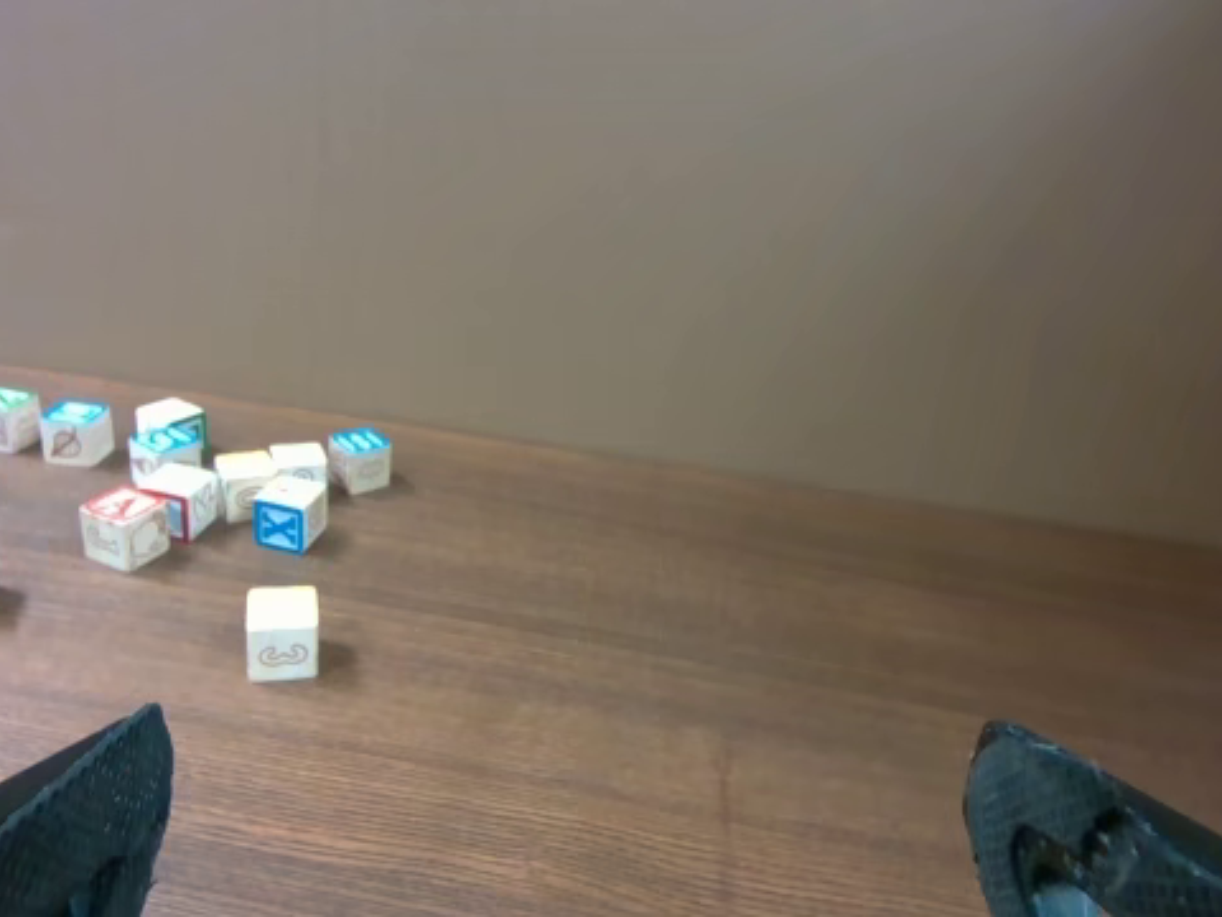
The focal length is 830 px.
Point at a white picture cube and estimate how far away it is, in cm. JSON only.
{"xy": [281, 607], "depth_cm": 36.7}
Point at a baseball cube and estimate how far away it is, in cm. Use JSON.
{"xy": [3, 408], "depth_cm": 50.9}
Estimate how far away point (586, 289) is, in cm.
59.6
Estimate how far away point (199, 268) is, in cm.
60.6
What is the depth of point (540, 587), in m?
0.465
